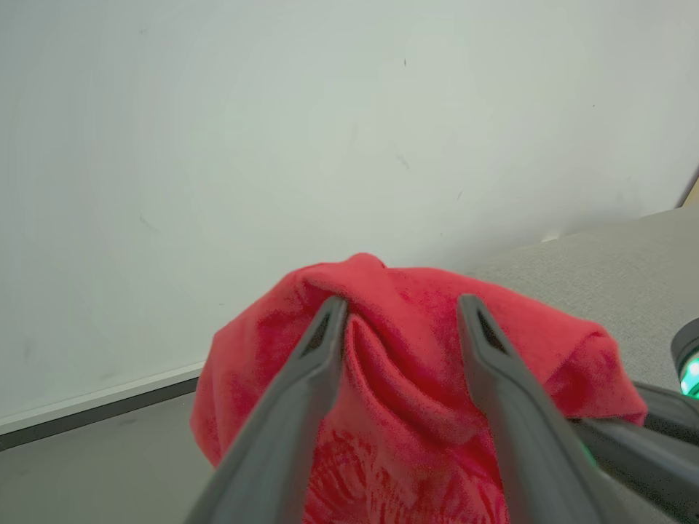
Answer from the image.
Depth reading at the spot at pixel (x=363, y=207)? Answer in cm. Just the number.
69.5
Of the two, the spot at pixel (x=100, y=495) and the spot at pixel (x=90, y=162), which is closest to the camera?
spot at pixel (x=90, y=162)
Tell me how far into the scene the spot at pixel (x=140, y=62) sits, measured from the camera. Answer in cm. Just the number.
46.0
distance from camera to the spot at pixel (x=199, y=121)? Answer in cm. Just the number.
51.7
